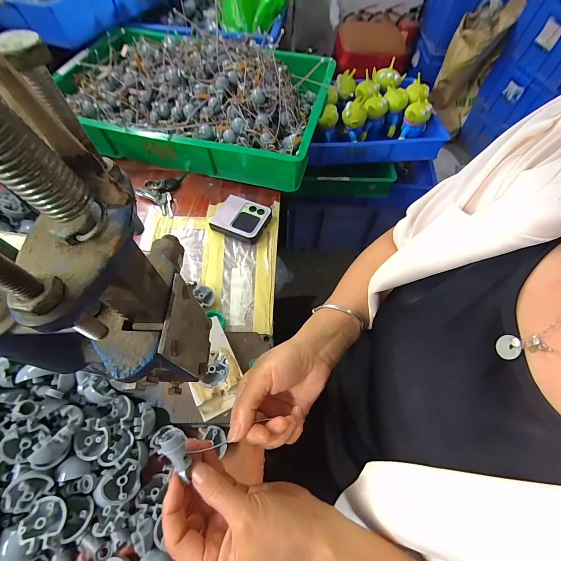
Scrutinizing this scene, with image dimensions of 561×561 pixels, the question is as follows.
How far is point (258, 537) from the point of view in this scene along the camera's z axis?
0.194 metres

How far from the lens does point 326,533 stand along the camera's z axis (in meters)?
0.212

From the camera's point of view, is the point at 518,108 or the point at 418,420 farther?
the point at 518,108

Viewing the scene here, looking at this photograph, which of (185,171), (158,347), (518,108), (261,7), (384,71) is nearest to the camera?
(158,347)

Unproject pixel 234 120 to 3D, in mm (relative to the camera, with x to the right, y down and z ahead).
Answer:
(-83, -292, 507)

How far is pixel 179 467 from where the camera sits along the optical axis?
22.0cm

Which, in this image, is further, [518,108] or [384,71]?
[518,108]

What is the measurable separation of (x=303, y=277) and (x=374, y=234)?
37.6 cm

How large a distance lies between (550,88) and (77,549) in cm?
246.1

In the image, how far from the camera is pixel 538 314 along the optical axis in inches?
7.06

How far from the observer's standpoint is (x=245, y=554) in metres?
0.193

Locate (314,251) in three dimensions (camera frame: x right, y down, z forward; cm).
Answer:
(15.9, -13.3, 129.1)

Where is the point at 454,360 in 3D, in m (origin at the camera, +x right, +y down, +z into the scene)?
(0.136, 0.062, 0.216)

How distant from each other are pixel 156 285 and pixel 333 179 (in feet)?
2.775

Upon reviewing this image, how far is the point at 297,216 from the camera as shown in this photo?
1120mm

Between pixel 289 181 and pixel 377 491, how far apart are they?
0.461m

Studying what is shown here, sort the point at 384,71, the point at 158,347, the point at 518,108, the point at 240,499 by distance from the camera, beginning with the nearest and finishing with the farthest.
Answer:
the point at 158,347
the point at 240,499
the point at 384,71
the point at 518,108

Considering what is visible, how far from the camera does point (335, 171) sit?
920 millimetres

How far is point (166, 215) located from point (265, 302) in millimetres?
260

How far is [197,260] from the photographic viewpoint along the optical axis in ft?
1.508

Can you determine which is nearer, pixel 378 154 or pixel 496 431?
pixel 496 431

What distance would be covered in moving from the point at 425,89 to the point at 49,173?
1.250m

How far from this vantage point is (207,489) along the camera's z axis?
0.212m
